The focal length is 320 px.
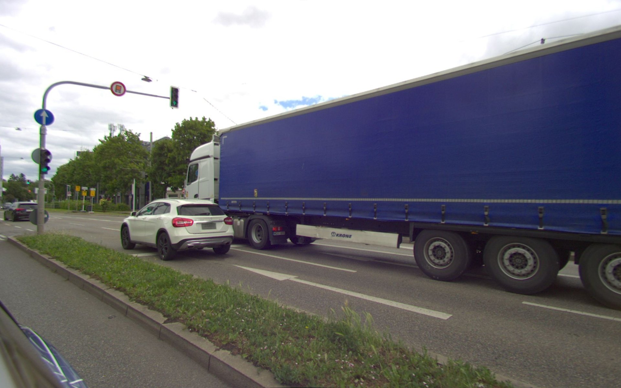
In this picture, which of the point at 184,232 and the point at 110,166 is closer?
the point at 184,232

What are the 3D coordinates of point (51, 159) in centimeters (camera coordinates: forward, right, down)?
(1204, -947, -123)

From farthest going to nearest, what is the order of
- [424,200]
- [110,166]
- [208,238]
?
1. [110,166]
2. [208,238]
3. [424,200]

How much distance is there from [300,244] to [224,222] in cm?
275

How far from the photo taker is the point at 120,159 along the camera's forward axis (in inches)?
2133

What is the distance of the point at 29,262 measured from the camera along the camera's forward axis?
8.28 meters

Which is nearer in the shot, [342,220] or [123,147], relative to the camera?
[342,220]

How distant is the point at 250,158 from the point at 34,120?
8178 millimetres

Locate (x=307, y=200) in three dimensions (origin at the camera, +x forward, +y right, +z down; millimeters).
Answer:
(8553, 55, 199)

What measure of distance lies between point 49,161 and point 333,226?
11.0 m

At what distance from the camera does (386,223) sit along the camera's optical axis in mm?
7297

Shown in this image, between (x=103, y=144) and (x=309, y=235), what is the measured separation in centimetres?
6511

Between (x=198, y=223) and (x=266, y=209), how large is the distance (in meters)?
2.89

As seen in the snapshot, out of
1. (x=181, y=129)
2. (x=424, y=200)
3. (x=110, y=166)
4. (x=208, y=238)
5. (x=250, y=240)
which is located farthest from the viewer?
(x=110, y=166)

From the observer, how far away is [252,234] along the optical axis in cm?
793

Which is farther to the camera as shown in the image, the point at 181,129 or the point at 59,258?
the point at 181,129

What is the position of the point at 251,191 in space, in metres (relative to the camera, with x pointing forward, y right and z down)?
(10.24, -1.71, -0.05)

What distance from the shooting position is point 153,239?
829cm

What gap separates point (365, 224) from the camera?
306 inches

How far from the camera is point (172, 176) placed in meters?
38.3

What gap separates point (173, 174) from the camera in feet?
133

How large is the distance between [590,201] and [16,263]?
11.9 meters

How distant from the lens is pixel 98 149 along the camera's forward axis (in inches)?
2581
